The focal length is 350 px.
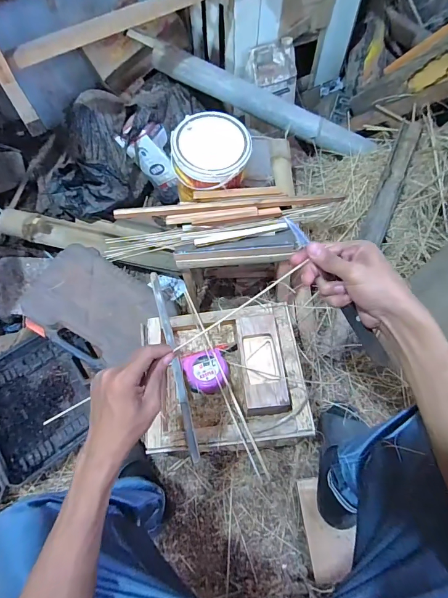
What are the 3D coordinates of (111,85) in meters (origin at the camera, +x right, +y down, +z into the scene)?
(-0.393, -0.744, 1.224)

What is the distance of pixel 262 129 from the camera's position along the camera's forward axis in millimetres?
1249

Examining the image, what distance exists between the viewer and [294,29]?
3.679 feet

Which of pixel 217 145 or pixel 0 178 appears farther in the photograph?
pixel 0 178

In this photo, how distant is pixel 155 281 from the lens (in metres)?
0.747

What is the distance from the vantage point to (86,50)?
3.563 ft

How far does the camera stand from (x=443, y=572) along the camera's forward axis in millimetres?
366

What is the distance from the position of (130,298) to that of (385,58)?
1312mm

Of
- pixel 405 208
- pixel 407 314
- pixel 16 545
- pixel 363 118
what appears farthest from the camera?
pixel 363 118

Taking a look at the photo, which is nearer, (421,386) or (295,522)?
(421,386)

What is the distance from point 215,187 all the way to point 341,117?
0.741 metres

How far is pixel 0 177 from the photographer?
118.5 centimetres

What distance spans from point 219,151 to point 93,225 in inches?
18.56

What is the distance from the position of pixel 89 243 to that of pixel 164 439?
2.329ft

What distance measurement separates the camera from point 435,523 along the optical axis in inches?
14.97

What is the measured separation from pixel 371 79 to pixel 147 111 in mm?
851

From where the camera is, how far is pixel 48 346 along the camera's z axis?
3.097ft

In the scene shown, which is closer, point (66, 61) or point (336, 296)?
point (336, 296)

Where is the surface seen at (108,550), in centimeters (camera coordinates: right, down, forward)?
(-13.7, 29.6, 41.6)

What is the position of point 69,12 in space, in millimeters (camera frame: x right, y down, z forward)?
(-523, -969, 1184)

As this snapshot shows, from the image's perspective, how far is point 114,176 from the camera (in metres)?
1.054

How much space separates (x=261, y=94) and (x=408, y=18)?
2.955 ft

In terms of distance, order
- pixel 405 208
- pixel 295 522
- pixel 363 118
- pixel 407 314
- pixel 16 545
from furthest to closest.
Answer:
pixel 363 118 → pixel 405 208 → pixel 295 522 → pixel 16 545 → pixel 407 314
